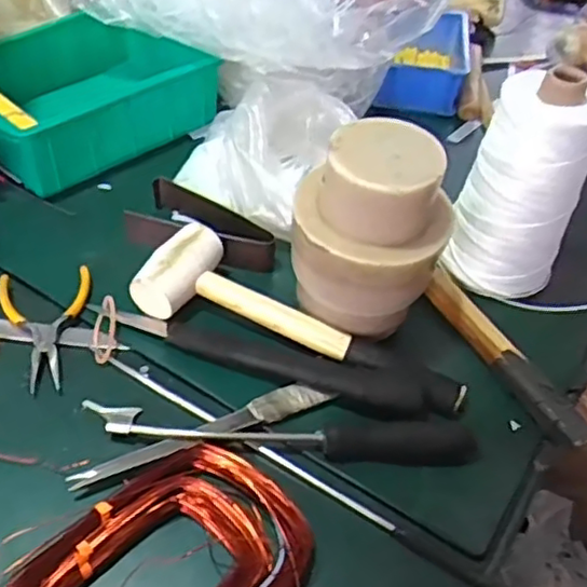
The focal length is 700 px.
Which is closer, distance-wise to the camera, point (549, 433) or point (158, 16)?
point (549, 433)

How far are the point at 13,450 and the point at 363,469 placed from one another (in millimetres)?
242

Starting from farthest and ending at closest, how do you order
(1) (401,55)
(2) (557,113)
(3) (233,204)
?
(1) (401,55) > (3) (233,204) > (2) (557,113)

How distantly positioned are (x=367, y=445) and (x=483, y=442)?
3.35 inches

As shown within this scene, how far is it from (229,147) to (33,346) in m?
0.256

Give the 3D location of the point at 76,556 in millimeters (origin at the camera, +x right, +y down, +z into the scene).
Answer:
(-130, 157, 396)

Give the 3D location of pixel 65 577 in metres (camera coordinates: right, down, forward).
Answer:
(-0.134, 0.167, 0.388)

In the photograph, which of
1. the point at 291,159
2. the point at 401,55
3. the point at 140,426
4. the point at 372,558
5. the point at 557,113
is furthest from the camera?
the point at 401,55

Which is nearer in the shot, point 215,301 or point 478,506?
point 478,506

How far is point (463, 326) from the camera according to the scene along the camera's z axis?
1.864 ft

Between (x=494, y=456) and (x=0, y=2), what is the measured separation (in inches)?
26.84

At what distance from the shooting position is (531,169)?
1.785ft

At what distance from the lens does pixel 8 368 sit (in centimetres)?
51.3

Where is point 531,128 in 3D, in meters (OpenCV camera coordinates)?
(0.170, -0.117, 0.530)

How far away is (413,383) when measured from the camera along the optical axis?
49.8cm

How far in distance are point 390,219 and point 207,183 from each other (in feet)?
0.767

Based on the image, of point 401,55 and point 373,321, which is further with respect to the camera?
point 401,55

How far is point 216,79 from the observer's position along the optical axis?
74.6 cm

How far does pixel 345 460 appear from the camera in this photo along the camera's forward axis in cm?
47.7

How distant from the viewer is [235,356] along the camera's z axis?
52.7cm

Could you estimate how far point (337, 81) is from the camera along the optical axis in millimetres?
782

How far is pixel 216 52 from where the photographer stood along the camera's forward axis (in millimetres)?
702

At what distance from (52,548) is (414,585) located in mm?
219
